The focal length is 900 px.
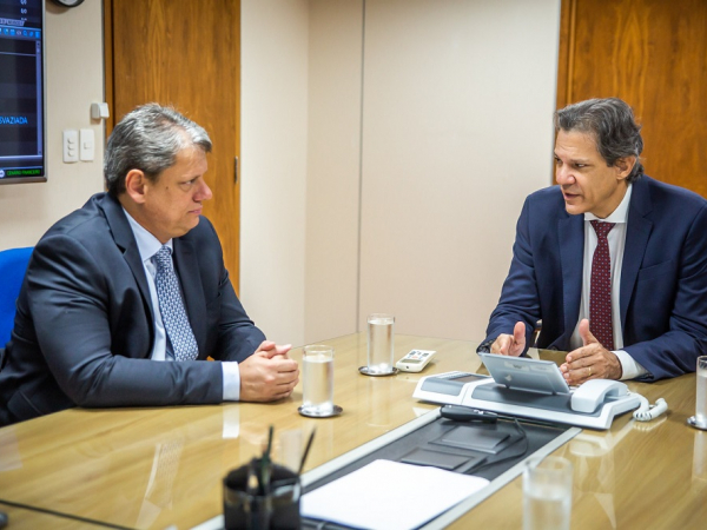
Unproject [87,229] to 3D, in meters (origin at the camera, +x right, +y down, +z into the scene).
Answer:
(-0.62, -0.08, 2.09)

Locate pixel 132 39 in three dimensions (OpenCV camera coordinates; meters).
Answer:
(-0.90, -0.91, 3.65)

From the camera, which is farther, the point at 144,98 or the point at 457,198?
the point at 457,198

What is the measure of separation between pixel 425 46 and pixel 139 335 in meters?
2.87

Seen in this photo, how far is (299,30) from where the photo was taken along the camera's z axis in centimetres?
476

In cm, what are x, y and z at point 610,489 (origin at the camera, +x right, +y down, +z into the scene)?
(42, 36, 144)

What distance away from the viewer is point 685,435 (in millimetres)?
1740

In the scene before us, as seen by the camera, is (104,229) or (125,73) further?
(125,73)

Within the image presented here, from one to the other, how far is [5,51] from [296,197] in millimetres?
2085

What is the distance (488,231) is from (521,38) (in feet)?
3.08

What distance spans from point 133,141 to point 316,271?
9.25 ft

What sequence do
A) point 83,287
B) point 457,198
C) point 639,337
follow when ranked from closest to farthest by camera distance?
point 83,287
point 639,337
point 457,198

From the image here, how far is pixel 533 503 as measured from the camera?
3.92 feet

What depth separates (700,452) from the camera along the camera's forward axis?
1.63 m

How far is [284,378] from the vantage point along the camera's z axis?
192 cm

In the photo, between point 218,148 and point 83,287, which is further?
point 218,148

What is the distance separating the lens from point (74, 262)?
2018 millimetres

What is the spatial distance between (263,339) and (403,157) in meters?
2.37

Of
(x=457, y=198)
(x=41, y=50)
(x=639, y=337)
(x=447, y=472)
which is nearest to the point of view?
(x=447, y=472)

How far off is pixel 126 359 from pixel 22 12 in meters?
1.68

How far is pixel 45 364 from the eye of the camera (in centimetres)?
207

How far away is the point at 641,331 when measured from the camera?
2.61 metres

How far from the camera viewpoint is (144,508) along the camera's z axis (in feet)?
4.42
